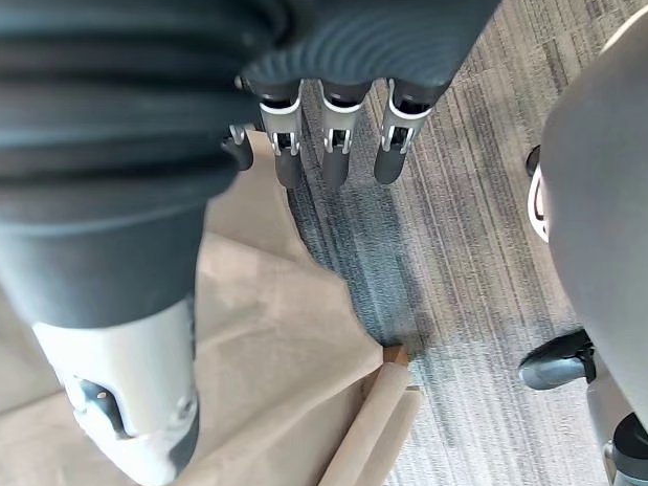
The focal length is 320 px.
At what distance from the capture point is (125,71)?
0.05 meters

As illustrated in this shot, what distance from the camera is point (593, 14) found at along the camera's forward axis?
0.51 m

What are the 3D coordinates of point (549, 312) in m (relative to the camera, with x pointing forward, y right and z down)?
(0.557, 0.392, 0.122)

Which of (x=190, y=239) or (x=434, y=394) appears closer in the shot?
(x=190, y=239)

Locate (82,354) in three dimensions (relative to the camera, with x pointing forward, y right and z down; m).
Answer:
(0.057, -0.046, 0.021)

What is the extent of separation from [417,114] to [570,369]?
2.020 ft

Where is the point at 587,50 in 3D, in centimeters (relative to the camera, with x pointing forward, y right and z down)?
(51.2, 41.4, -30.1)

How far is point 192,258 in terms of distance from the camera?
0.07 meters

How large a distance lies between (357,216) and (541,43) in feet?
1.33

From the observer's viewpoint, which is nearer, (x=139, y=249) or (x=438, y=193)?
(x=139, y=249)

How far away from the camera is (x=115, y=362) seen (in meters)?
0.06

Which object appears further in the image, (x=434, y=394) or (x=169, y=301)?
(x=434, y=394)

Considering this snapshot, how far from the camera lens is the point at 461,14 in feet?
0.23

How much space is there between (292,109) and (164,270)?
0.279 feet

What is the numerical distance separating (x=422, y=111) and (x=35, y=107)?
10.9 centimetres

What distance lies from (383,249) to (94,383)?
1.949 ft

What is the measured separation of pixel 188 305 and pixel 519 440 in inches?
29.59

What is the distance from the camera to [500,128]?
55.3 centimetres

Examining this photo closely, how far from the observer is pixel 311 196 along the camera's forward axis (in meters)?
0.67

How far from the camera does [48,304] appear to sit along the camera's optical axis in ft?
0.17

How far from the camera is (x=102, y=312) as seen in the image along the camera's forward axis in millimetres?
55
